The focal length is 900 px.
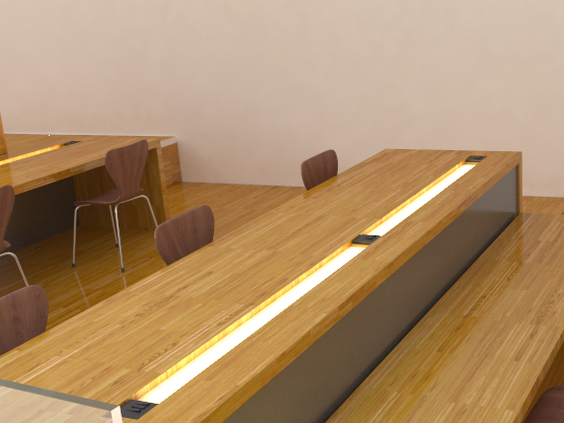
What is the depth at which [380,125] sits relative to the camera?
21.2 ft

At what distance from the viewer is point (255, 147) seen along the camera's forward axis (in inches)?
276

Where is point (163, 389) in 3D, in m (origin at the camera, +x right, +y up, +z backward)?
(-0.30, -0.45, -2.28)

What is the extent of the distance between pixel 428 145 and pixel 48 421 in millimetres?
4785

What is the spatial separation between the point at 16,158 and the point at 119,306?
3068 mm

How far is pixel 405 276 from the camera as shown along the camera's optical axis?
126 inches

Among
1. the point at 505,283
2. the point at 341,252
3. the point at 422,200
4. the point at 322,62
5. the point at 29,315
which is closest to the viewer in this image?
the point at 29,315

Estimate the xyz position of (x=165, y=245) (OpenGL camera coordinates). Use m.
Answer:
(-0.43, -0.13, -3.42)

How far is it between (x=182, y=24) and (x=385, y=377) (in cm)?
473

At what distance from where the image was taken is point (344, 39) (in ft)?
21.1

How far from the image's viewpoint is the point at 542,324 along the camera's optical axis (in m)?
3.18

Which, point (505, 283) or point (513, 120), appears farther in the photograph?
point (513, 120)

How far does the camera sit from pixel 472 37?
236 inches

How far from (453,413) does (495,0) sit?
3902 mm

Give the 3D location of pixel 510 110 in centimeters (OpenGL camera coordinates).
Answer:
(154, 68, -598)

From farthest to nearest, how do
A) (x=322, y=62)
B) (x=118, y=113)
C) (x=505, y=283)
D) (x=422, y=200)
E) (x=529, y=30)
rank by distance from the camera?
(x=118, y=113) > (x=322, y=62) > (x=529, y=30) > (x=422, y=200) > (x=505, y=283)

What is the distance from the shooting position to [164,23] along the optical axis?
711cm

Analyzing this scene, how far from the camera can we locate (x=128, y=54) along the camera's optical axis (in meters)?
7.35

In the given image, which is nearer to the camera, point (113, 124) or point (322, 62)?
point (322, 62)

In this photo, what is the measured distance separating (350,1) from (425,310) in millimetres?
3452

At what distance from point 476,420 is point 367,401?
351 millimetres

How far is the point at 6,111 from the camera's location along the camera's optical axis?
26.7ft

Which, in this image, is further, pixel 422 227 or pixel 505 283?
pixel 505 283
